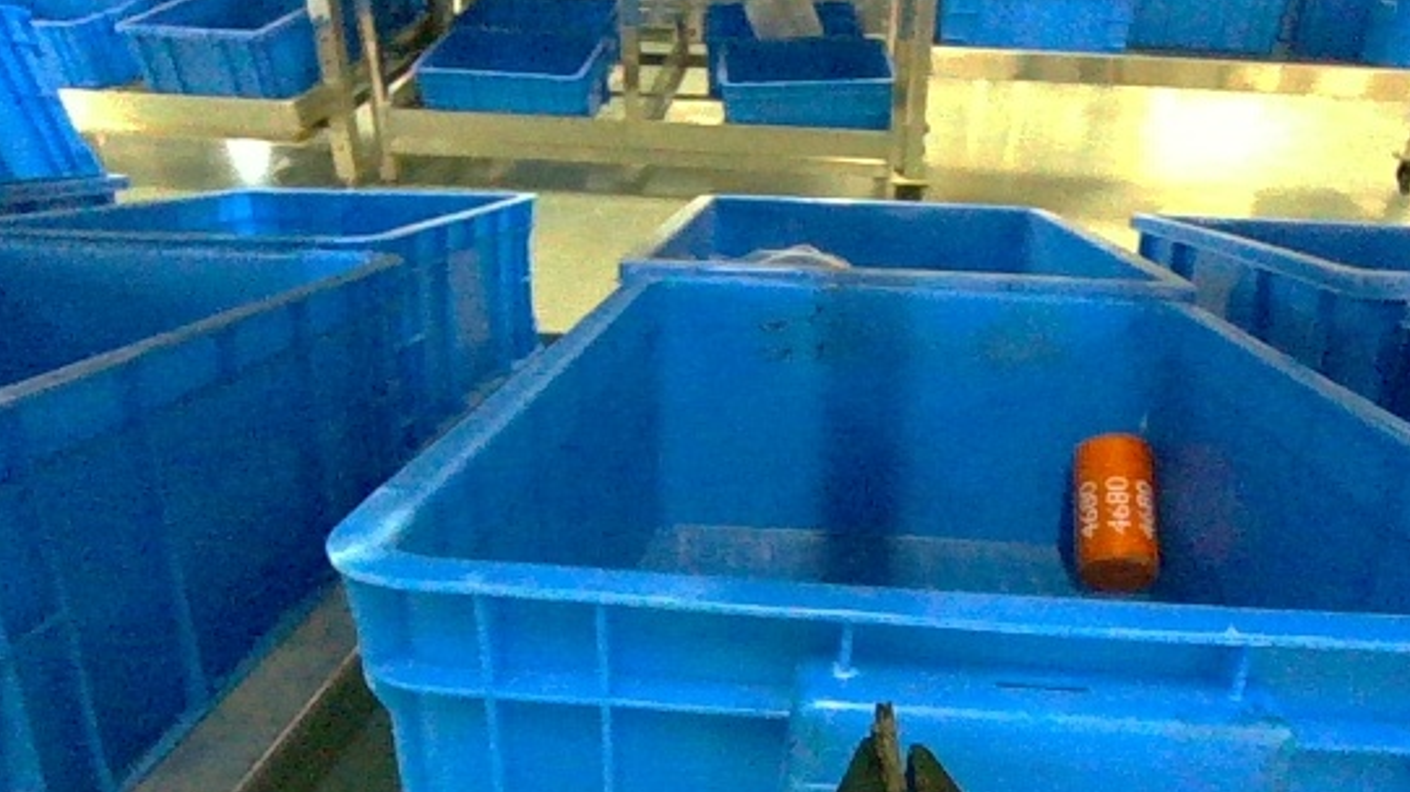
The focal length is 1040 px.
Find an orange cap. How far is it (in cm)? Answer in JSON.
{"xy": [1116, 532], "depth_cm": 56.6}
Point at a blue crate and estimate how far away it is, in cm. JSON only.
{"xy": [744, 519], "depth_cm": 65.0}
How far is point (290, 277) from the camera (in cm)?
64.8
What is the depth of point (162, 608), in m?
0.420
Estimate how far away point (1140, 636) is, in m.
0.209
